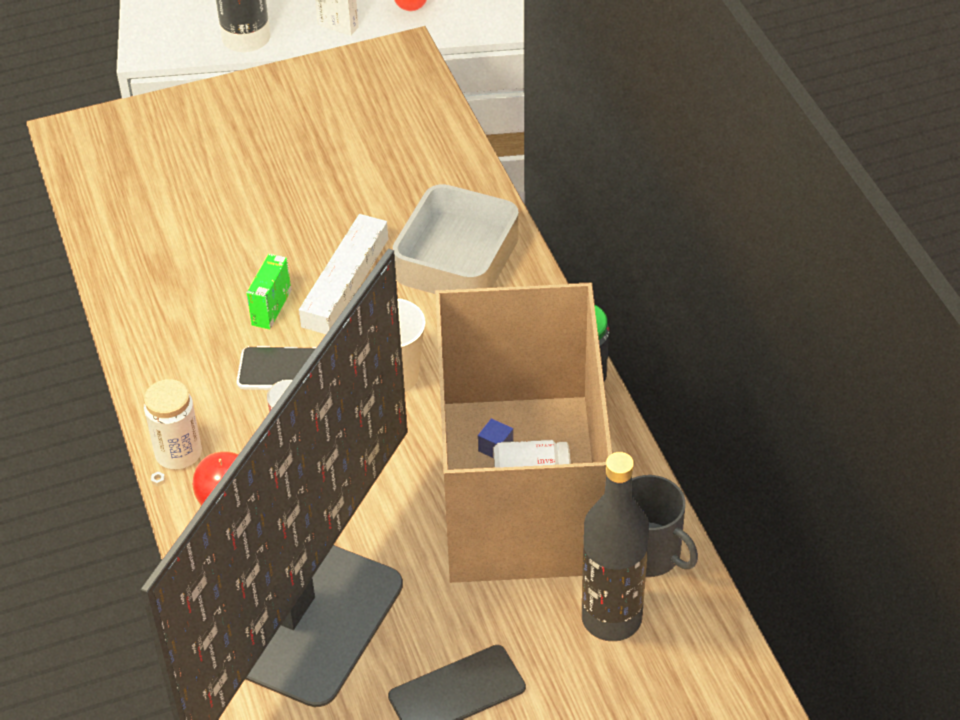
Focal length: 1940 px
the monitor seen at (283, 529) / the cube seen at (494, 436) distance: 0.42 m.
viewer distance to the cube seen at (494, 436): 2.55 m.
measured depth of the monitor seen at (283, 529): 2.22 m.
